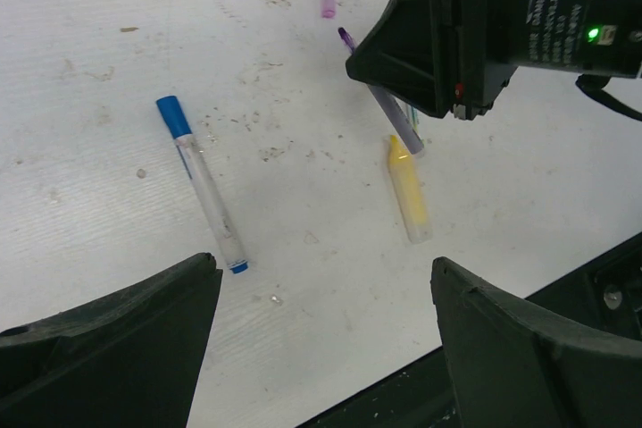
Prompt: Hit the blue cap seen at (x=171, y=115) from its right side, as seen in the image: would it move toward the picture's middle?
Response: no

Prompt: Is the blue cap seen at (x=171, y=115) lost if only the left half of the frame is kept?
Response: no

